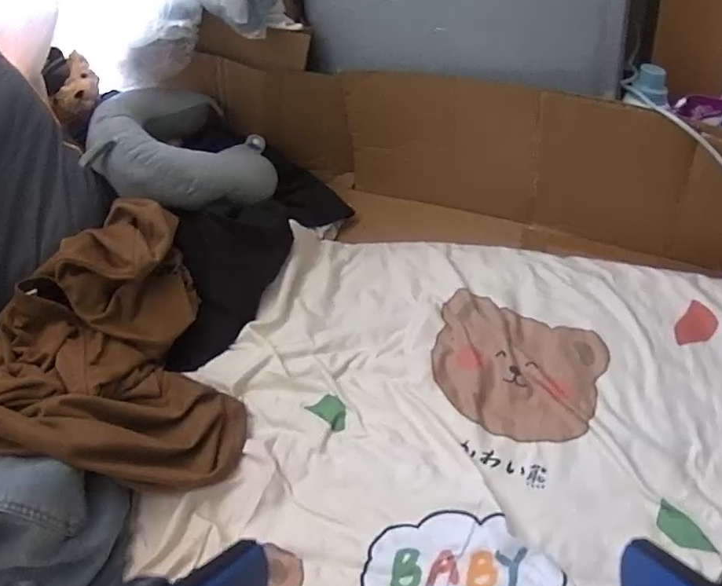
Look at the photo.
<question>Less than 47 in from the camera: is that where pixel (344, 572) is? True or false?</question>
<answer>true</answer>
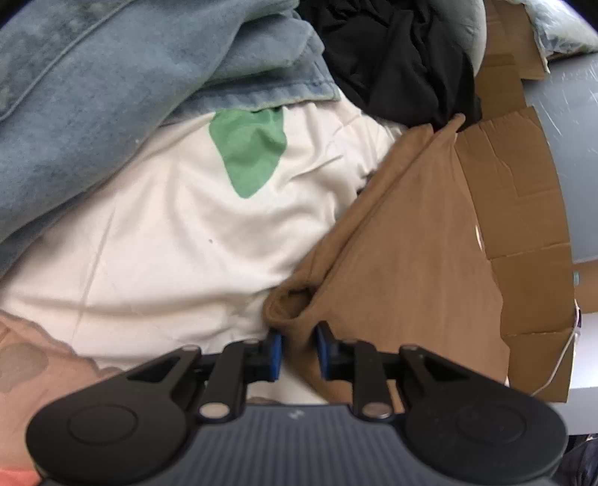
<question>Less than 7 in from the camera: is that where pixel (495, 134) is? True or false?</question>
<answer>false</answer>
